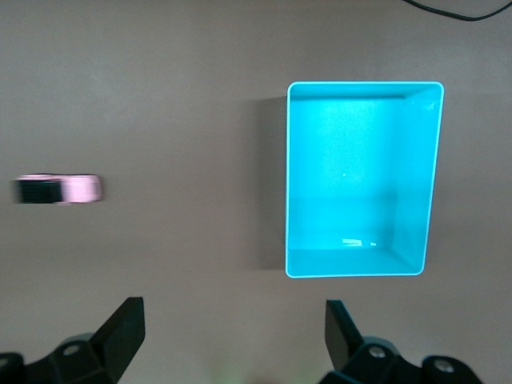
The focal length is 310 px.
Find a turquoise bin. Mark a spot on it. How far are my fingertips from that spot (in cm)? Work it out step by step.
Where the fingertips would meet: at (237, 305), depth ≈ 16.4 cm
Turquoise bin: at (363, 139), depth ≈ 57.9 cm
Forward = object depth − fingertip depth = 57.9 − 16.4 = 41.5 cm
Right of the fingertips ≈ 20.9 cm
Down from the fingertips ≈ -16.0 cm
Total distance = √(forward² + right² + down²) = √(41.5² + 20.9² + (-16.0)²) = 49.1 cm
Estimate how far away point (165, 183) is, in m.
0.593
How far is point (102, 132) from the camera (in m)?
0.572
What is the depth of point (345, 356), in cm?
11.5
